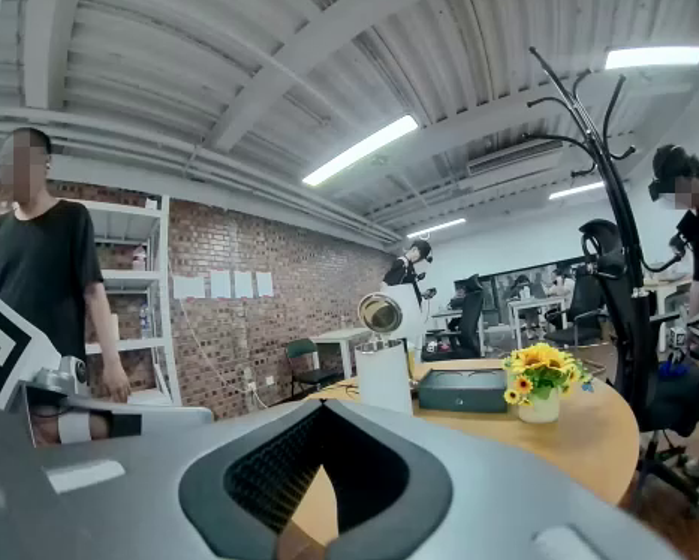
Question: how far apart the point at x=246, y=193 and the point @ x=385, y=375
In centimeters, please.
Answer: 276

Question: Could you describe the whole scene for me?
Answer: A grey gripper reaches toward a round wooden table holding a dark box, a white object and a pot of yellow flowers. Around it is a workspace with a brick wall, white shelves, desks, office chairs and a black coat stand. Several people are in the room, including one standing at the left in a dark T-shirt.

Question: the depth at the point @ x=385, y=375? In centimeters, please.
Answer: 53

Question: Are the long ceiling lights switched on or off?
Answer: Switched on

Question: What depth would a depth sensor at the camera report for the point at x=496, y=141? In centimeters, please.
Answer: 257

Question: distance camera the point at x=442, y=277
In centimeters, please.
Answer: 525

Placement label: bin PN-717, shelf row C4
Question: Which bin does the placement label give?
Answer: The label gives bin PN-717.

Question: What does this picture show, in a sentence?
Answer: It shows a wide-angle view from a gripper in a busy office-like workshop, with a round table in front and people standing and sitting around the room.

